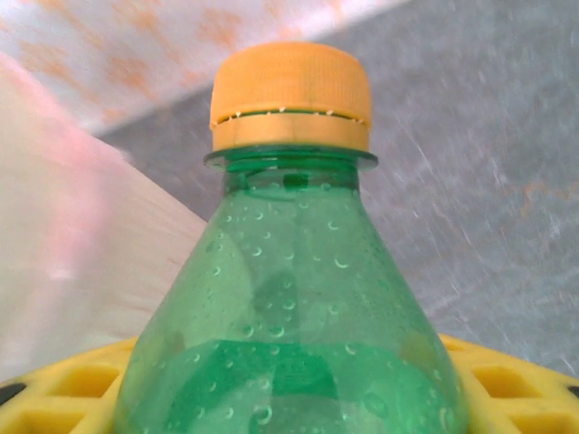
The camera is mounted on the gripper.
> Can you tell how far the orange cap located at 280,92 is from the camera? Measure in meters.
about 0.070 m
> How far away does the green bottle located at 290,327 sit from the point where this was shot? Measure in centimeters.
about 5.7 cm
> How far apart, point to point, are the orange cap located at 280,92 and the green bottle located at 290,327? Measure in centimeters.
about 4.5 cm
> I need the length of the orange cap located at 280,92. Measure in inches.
about 1.4 in
